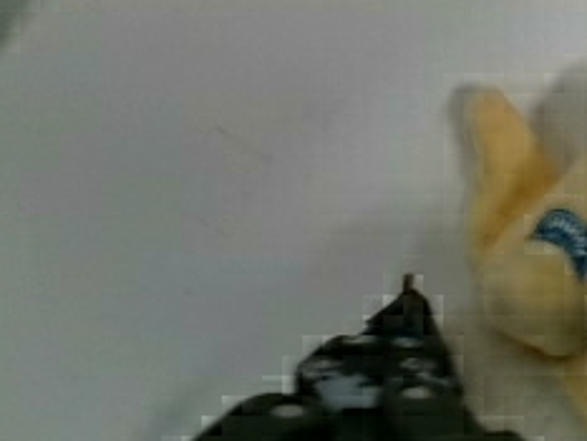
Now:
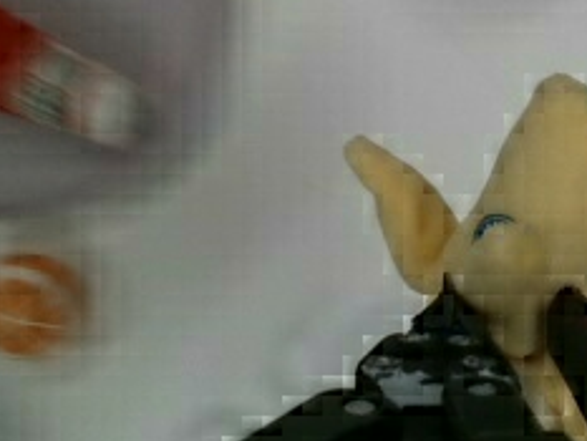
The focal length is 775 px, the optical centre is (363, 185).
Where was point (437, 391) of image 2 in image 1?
on the gripper
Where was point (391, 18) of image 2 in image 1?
out of view
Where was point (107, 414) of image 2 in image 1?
out of view
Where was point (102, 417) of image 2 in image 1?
out of view
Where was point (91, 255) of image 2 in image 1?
out of view
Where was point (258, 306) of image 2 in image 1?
out of view
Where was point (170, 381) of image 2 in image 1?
out of view
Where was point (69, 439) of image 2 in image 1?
out of view
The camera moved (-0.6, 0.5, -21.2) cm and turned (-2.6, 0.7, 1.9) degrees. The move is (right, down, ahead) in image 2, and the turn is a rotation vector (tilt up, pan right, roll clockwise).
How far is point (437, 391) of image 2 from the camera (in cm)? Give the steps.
Same point in image 1: it moves with the camera, so can't triangulate
Depth by eye ≈ 11.4 cm
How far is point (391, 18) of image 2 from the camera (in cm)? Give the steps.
Same point in image 1: out of view, so can't triangulate
Depth by eye ≈ 37.6 cm
